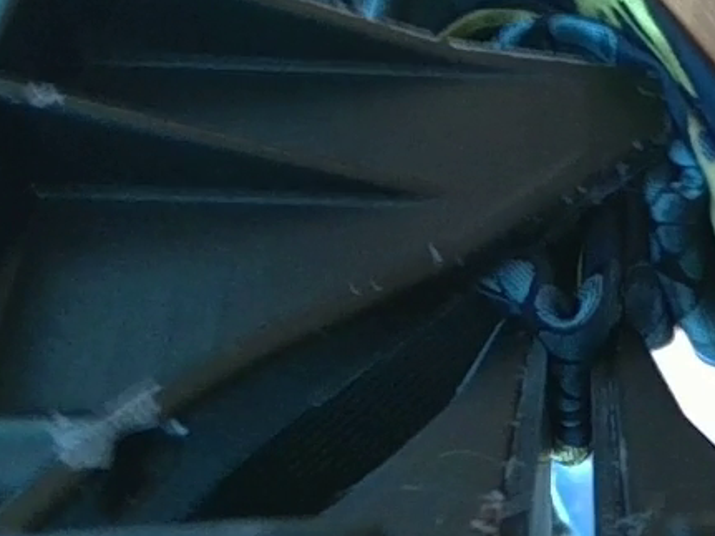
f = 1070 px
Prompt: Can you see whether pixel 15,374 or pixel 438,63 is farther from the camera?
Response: pixel 438,63

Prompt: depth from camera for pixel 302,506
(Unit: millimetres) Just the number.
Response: 149

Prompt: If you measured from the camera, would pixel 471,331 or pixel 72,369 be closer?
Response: pixel 72,369

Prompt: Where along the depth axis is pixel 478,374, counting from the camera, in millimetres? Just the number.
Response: 118

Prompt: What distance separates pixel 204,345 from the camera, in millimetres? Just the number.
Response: 115

